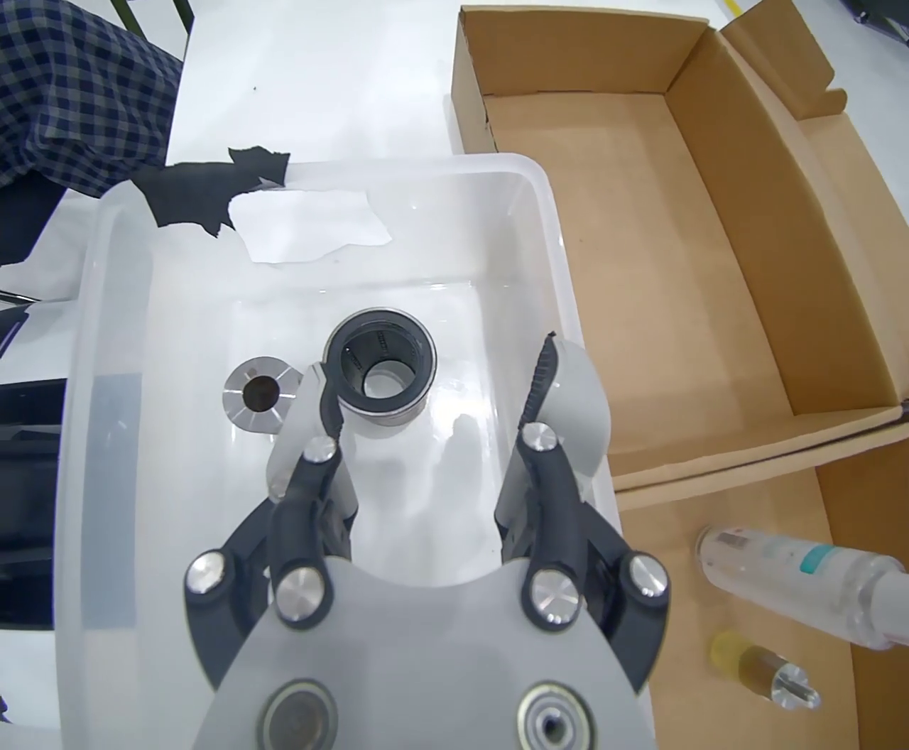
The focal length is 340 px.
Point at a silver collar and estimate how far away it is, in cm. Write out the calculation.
Pixel: (259, 400)
Endpoints: (242, 429), (273, 357)
Size in pixels = √((273 − 242)² + (429 − 357)²) = 78 px
Actual size ≈ 3.8 cm
Depth = focal length × actual size ÷ size in pixels = 340 × 3.8 ÷ 78 = 16.6 cm
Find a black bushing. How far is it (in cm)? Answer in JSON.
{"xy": [380, 370], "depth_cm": 21.5}
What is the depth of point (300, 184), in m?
0.15
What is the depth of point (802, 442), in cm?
15.9
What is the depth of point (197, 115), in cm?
26.9
